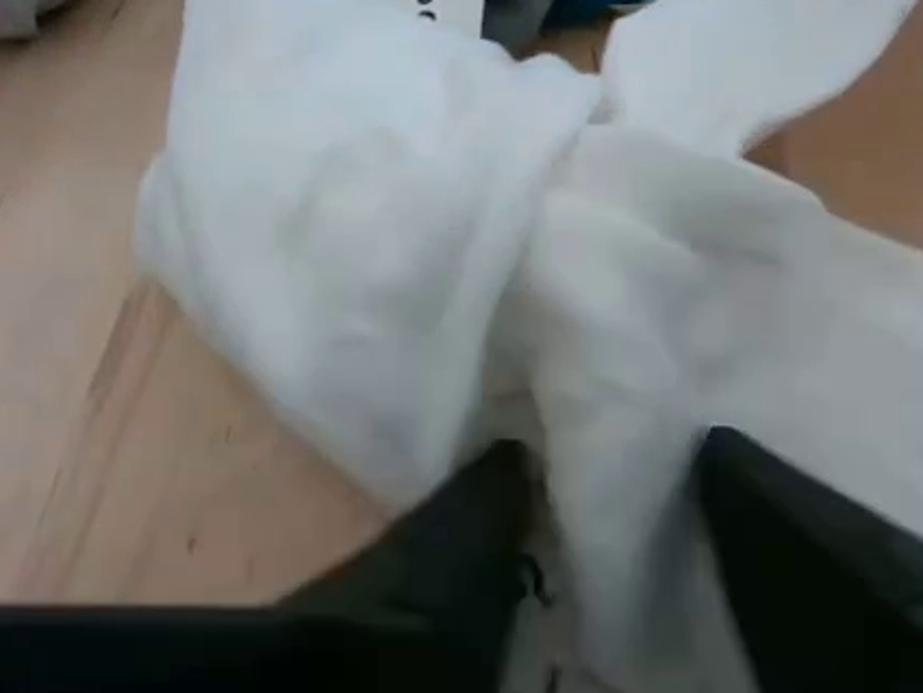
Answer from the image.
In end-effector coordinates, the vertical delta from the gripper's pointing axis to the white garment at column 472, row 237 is 0.037 m up.
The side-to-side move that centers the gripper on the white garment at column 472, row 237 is 0.022 m to the left.
